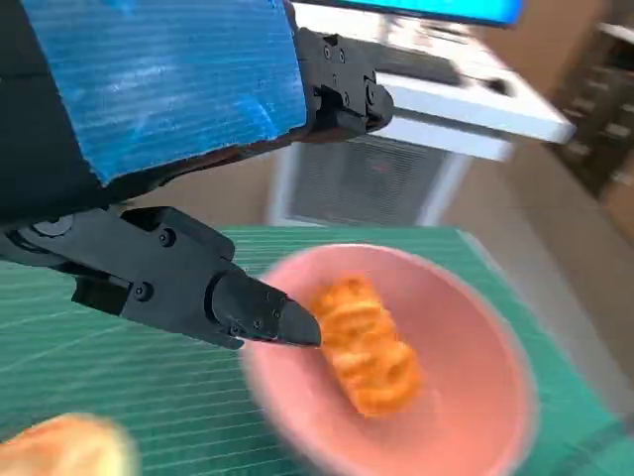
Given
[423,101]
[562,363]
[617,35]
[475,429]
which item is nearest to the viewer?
[475,429]

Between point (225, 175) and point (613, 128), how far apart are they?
2389 millimetres

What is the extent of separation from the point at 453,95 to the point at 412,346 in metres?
0.849

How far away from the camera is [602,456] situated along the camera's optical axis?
1.123ft

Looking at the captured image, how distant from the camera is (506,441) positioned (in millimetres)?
234

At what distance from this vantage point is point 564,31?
2580mm

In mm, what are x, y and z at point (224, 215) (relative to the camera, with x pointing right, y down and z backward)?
(-409, -111, -1740)

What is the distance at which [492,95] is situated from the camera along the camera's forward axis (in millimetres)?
1072

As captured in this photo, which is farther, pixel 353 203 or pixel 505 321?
pixel 353 203

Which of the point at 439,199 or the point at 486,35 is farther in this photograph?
the point at 486,35

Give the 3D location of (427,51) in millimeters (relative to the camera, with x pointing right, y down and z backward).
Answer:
(361, -611, -1245)

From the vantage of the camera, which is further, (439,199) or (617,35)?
(617,35)

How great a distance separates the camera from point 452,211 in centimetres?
213.1

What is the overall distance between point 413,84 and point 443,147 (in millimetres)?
196

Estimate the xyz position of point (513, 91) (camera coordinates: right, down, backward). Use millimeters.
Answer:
(583, -438, -1134)

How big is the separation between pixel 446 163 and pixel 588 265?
118.3 centimetres

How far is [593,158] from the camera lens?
251.0 centimetres

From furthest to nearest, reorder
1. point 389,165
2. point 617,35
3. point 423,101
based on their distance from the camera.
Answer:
point 617,35, point 389,165, point 423,101

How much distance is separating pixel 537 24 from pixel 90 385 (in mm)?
3215

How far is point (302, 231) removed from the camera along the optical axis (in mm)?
502

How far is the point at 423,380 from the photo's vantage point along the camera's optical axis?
1.084ft

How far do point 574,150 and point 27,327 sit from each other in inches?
125.94

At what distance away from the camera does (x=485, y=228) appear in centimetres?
206.5
